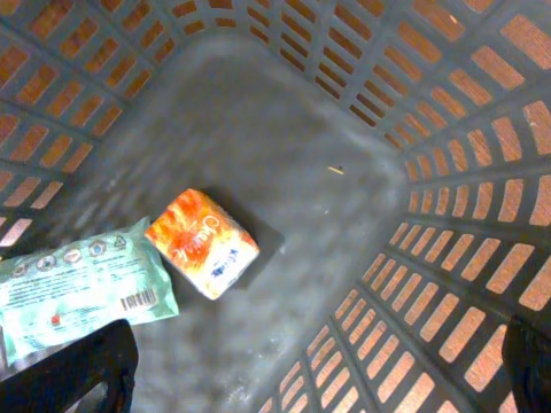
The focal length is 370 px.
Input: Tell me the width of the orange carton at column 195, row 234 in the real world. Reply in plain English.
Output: The orange carton at column 195, row 234 is approximately 5.4 cm in width.
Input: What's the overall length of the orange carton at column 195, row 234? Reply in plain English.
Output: In the real world, the longest dimension of the orange carton at column 195, row 234 is about 7.5 cm.
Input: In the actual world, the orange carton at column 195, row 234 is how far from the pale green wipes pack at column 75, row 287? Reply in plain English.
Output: A string stretched from the orange carton at column 195, row 234 to the pale green wipes pack at column 75, row 287 would measure 9.5 cm.
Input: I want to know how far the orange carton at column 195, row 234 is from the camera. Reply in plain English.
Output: Measured from the camera, the orange carton at column 195, row 234 is 28.2 cm away.
